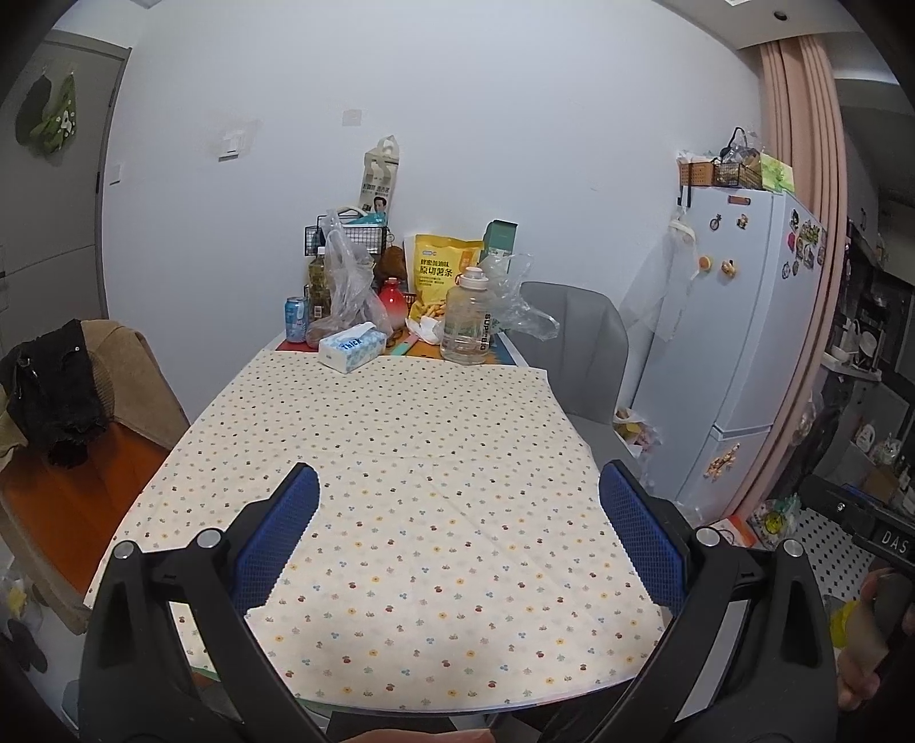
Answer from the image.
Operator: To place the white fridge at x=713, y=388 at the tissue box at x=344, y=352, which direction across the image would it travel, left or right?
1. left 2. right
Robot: 1
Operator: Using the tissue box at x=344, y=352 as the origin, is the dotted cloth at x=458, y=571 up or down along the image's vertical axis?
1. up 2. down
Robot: 2
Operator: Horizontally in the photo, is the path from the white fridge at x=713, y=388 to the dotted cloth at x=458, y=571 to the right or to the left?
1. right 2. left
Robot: 2
